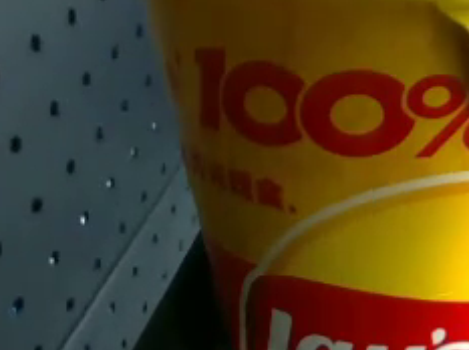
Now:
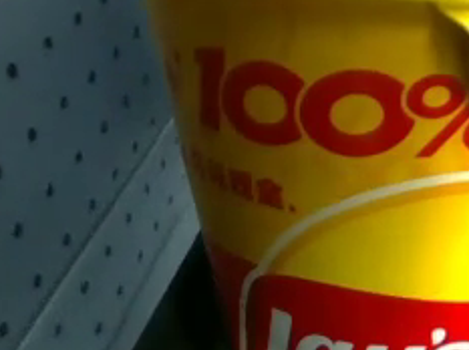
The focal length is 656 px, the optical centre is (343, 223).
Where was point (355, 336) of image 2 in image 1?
on the gripper
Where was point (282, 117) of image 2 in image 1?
on the gripper
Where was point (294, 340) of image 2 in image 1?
on the gripper
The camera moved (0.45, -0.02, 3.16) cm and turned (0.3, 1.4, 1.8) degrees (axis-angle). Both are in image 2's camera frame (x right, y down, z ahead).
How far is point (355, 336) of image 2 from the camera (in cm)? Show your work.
Match in image 1: it moves with the camera, so can't triangulate
Estimated depth ≈ 6.9 cm
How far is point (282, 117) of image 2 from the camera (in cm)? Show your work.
Match in image 1: it moves with the camera, so can't triangulate
Estimated depth ≈ 5.8 cm
